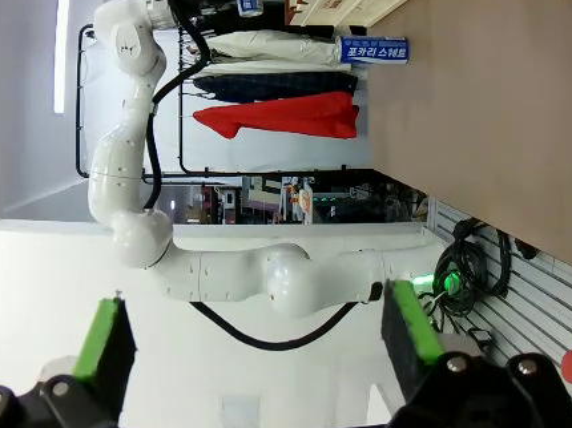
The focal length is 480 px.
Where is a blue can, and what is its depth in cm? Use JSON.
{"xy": [361, 49], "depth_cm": 84.3}
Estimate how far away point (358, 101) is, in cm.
232.0
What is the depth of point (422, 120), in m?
0.795
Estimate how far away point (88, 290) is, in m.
2.017
